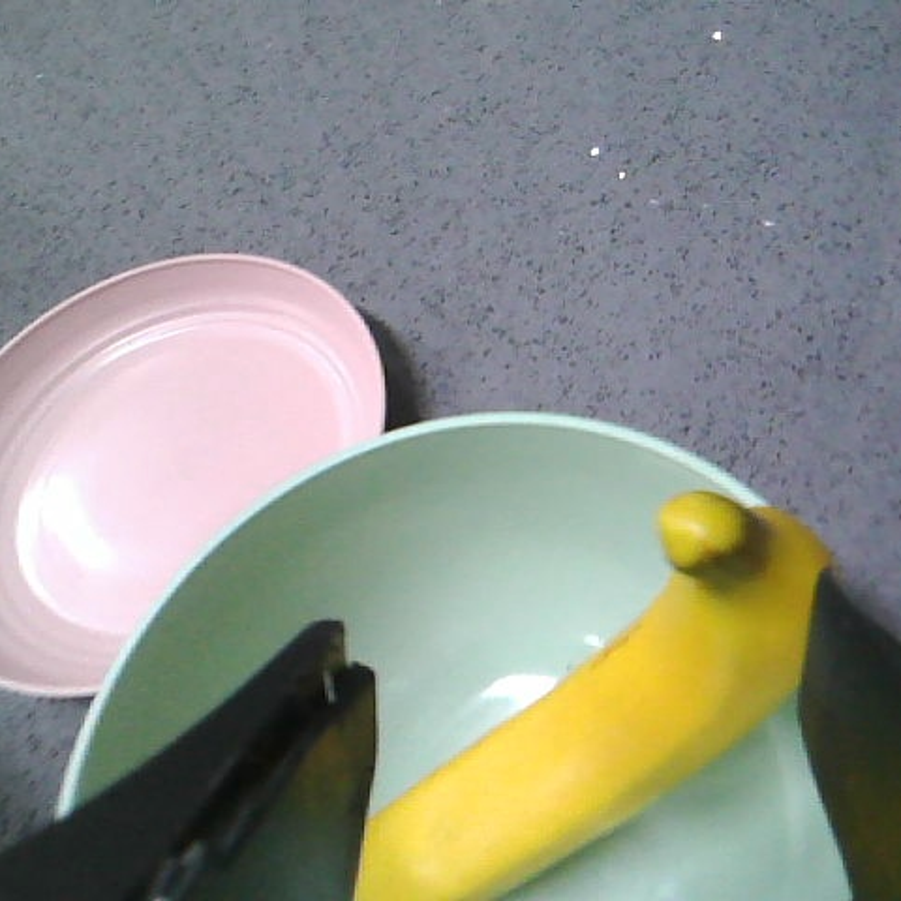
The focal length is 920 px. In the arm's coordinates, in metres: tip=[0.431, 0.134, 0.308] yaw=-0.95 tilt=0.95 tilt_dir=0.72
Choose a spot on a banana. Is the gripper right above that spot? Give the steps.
Banana: at (626, 723)
Going straight down, the gripper lands at: (677, 885)
Gap right in the image ≈ -0.005 m
Gap up in the image ≈ 0.027 m
Image right, in the arm's axes = (cos(yaw), sin(yaw)) = (cos(-0.95), sin(-0.95)) = (0.582, -0.813)
Image up, in the arm's axes = (-sin(yaw), cos(yaw)) = (0.813, 0.582)
Move = gap right · image right + gap up · image up = -0.005 · (0.582, -0.813) + 0.027 · (0.813, 0.582) = (0.019, 0.020) m
Target = tip + move = (0.431, 0.134) + (0.019, 0.020) = (0.450, 0.154) m
Distance to move = √(0.019² + 0.020²) = 0.028 m
Lined up (within 0.02 m)? 0.028 ≥ 0.02, so no
